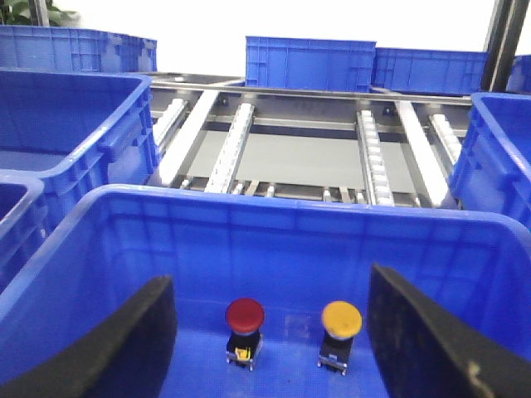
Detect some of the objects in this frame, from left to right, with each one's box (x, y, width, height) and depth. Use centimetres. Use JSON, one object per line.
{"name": "blue plastic bin", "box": [0, 186, 531, 212], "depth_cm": 44.6}
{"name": "blue plastic bin", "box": [0, 70, 159, 158], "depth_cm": 76.7}
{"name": "blue plastic bin", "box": [0, 173, 51, 120], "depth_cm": 39.4}
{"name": "blue plastic bin", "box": [0, 25, 156, 48], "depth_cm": 141.1}
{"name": "metal roller rack", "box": [149, 73, 322, 134], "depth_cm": 99.2}
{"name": "red push button", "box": [226, 298, 39, 36], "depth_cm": 40.5}
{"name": "blue plastic bin", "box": [246, 36, 130, 56], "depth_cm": 137.8}
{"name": "yellow push button", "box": [322, 301, 41, 39], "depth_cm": 39.9}
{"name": "blue plastic bin", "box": [373, 47, 114, 48], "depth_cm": 165.7}
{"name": "blue plastic bin", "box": [449, 93, 82, 135], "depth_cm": 54.7}
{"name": "blue plastic bin", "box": [507, 55, 24, 39], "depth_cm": 172.5}

